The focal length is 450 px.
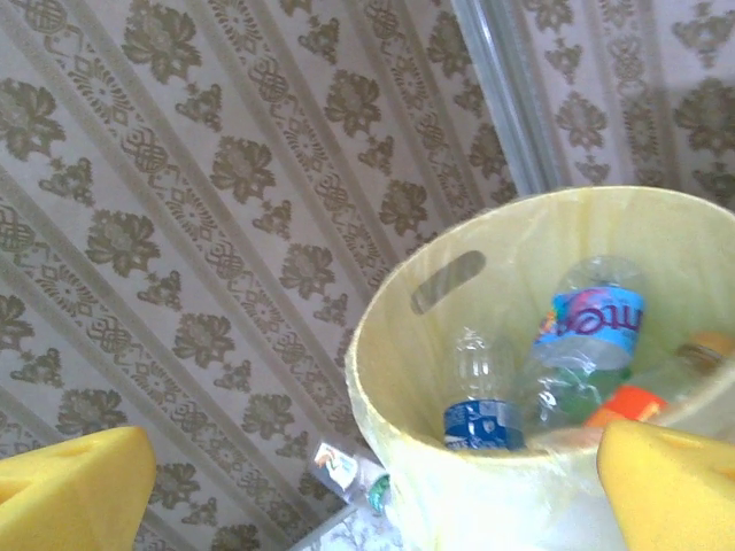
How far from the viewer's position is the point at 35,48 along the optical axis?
0.377m

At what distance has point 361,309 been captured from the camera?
57.2 cm

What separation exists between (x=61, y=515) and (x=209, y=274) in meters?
0.441

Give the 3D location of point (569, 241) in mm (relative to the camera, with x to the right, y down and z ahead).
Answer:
(177, -30, 399)

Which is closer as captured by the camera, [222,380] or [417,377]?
[417,377]

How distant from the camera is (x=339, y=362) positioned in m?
0.582

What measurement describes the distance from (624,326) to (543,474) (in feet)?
0.558

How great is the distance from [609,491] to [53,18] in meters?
0.501

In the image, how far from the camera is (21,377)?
0.445m

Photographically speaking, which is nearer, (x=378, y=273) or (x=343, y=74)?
(x=343, y=74)

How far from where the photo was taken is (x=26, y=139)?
0.393 meters

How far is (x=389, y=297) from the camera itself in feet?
1.287

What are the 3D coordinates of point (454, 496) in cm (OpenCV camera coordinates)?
(4.1, 10.9, 22.0)

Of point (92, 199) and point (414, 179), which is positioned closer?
point (92, 199)

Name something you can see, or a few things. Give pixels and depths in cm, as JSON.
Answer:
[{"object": "bin", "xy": [459, 299], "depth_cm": 43.7}, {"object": "blue-labelled bottle", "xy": [482, 419], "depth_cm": 34.9}]

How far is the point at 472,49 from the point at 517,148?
13.2 cm

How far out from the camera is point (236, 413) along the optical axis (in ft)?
1.795

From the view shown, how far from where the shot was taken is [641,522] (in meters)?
0.081
